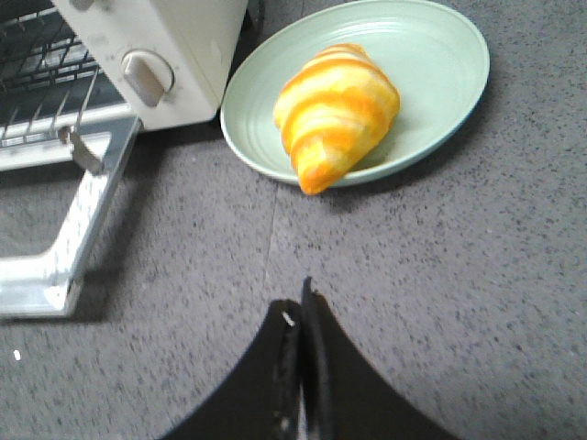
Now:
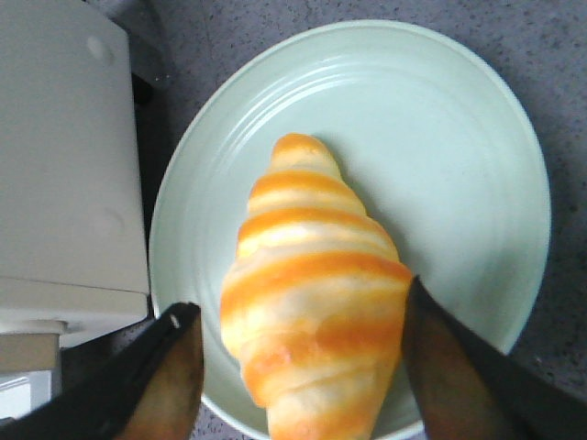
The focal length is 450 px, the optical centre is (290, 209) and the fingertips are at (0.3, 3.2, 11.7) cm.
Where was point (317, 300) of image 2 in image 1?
[348, 75]
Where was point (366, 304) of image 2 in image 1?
[373, 91]
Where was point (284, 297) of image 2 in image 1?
[331, 70]
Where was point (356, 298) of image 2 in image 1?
[369, 84]
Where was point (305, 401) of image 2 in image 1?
[323, 122]
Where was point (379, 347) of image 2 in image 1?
[371, 117]
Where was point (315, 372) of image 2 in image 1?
[334, 111]
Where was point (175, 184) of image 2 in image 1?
[260, 57]
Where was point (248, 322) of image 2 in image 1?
[301, 86]
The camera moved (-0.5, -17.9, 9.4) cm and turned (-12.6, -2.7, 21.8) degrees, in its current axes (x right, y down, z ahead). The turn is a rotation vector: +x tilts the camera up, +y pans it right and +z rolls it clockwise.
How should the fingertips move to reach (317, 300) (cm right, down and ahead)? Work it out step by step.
Match in image 1: (348, 75)
Lens distortion: small
With the camera's turn undone = (348, 75) rotated by (12.6, 2.7, -21.8) degrees = (296, -59)
Shift in y = -59 − 300 = -359 px
Pixels from centre = -59 − 209 = -268 px
Depth = (focal length × move down − pixels from centre × move ahead) / shift = (450 × (-17.9) − (-268) × 9.4) / (-359) = (-8055 − (-2519.2)) / (-359) = -5535.8 / (-359) = 15.4 cm
Right of the camera = (x − centre x) × depth / focal length = (317 − 290) × 15.4 / 450 = 0.9 cm
Down from the camera = (y − centre y) × depth / focal length = (300 − 209) × 15.4 / 450 = 3.1 cm
From the fingertips = (right, down, depth) − fingertips = (0.9, 3.1, 15.4) − (0.3, 3.2, 11.7) = (0.6, -0.1, 3.7) cm
Between the fingers? no
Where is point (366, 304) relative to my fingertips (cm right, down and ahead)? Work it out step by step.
Match in image 1: (373, 91)
Lens distortion: small
With the camera's turn undone = (373, 91) rotated by (12.6, 2.7, -21.8) degrees = (329, -52)
Shift in y = -52 − 304 = -356 px
Pixels from centre = -52 − 209 = -261 px
Depth = (focal length × move down − pixels from centre × move ahead) / shift = (450 × (-17.9) − (-261) × 9.4) / (-356) = (-8055 − (-2453.4)) / (-356) = -5601.6 / (-356) = 15.7 cm
Right of the camera = (x − centre x) × depth / focal length = (366 − 290) × 15.7 / 450 = 2.7 cm
Down from the camera = (y − centre y) × depth / focal length = (304 − 209) × 15.7 / 450 = 3.3 cm
From the fingertips = (right, down, depth) − fingertips = (2.7, 3.3, 15.7) − (0.3, 3.2, 11.7) = (2.4, 0.1, 4.0) cm
Between the fingers? no
